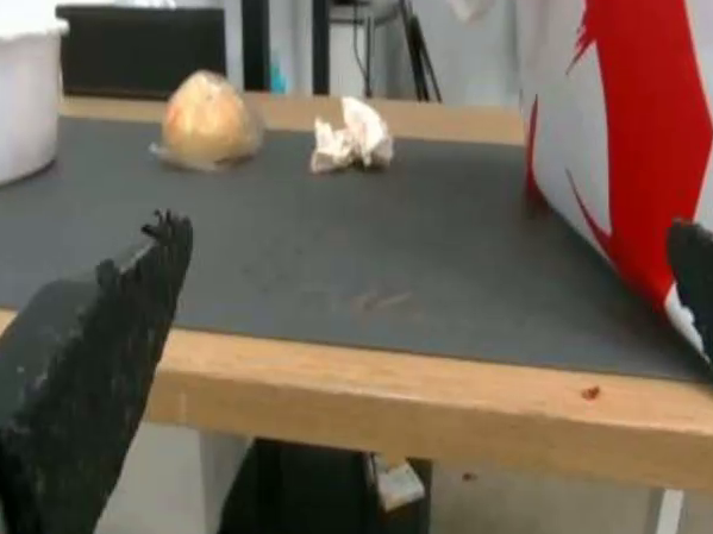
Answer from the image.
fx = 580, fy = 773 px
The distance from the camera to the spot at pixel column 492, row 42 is 286.0 cm.
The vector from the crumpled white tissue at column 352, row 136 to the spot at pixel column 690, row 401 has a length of 35.3 cm.
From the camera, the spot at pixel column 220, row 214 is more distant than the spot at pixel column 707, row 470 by 20.9 cm.
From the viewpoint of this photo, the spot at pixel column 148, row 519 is 126.6 cm away.
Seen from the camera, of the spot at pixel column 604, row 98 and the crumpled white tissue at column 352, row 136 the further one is the crumpled white tissue at column 352, row 136.
